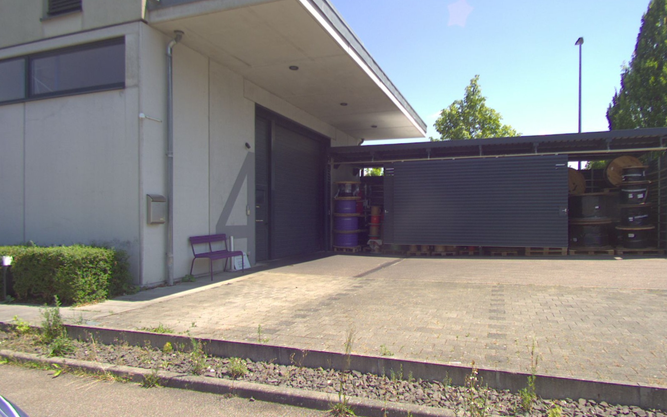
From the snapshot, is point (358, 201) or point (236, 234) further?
point (358, 201)

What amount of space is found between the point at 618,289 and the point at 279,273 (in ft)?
21.5

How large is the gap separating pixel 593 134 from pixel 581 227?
271 centimetres

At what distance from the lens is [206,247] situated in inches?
361

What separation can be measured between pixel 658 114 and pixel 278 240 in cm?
1440

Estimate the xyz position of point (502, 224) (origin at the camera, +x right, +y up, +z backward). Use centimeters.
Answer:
(526, -49, -1278)

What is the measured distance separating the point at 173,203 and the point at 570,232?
11003 millimetres

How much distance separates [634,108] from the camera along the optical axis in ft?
50.7

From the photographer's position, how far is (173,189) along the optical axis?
8.33m

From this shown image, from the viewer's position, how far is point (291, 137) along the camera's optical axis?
44.9 ft

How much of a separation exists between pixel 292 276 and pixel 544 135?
8.71m

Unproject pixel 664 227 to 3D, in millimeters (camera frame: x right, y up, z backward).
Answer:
(9988, -555, -12145)

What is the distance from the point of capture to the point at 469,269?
9758 millimetres

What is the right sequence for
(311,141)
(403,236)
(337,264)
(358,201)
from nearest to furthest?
(337,264), (403,236), (311,141), (358,201)

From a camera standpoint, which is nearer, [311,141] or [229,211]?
[229,211]

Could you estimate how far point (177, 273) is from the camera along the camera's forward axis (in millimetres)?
8374

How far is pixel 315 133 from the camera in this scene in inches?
575

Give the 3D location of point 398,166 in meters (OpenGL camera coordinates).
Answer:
(2.20, 1.38, -14.06)

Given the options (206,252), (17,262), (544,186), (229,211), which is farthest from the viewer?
(544,186)

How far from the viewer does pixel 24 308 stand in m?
6.40

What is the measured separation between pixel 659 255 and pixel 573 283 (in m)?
6.55

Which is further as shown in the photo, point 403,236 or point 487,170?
point 403,236

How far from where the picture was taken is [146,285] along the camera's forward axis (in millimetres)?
7672
